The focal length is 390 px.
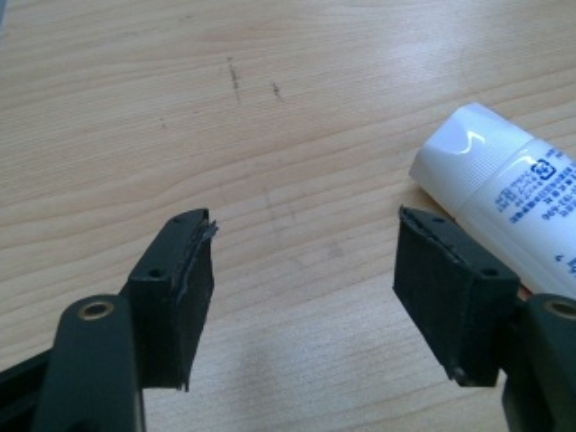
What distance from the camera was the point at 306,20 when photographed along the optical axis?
247 mm

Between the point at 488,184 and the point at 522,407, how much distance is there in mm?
85

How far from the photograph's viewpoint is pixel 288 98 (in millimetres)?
211

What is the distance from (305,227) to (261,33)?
14.4 centimetres

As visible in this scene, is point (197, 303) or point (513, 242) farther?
point (513, 242)

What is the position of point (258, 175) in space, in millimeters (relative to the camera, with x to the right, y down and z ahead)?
(-14, -19, 184)

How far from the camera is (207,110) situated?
0.690ft

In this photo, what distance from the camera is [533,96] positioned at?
0.200 metres

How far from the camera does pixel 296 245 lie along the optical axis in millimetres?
164

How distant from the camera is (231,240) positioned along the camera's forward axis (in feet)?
0.547

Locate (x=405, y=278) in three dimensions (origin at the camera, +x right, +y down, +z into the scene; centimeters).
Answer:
(2.8, 1.5, 9.6)

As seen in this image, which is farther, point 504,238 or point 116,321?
point 504,238

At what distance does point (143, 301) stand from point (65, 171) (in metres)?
0.156

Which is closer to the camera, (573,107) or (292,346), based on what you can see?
(292,346)

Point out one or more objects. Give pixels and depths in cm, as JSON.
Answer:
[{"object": "tube", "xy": [548, 207], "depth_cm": 12.7}]

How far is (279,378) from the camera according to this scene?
136mm

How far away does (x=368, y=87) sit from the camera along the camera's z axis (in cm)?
21.1

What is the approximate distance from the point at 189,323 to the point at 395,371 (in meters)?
0.085
